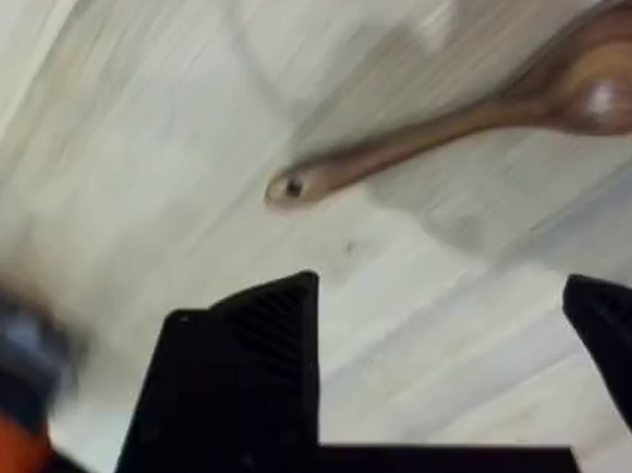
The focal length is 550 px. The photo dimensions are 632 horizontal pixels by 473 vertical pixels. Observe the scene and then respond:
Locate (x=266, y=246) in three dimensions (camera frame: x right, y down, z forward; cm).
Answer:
(-3.3, 0.7, 36.7)

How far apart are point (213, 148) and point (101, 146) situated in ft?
0.252

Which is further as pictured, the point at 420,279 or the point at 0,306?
the point at 0,306

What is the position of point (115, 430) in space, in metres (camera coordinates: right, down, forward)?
(-0.179, 0.173, 0.486)

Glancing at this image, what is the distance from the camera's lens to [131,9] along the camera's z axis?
1.033ft

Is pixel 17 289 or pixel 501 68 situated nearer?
pixel 501 68

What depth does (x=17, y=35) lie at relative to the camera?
1.103ft

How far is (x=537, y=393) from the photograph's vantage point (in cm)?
37.7

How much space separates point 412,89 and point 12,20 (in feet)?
0.790

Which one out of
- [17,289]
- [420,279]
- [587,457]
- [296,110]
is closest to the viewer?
[296,110]

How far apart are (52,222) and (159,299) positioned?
0.093 metres

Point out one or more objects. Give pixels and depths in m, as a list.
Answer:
- spoon (564,89): 0.260 m

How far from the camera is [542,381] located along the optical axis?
372 millimetres

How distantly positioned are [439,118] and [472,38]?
4.3 centimetres

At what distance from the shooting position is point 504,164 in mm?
310

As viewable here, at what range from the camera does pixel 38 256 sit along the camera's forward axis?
0.412 m

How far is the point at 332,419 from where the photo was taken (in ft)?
1.406

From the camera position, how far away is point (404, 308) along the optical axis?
0.367 m
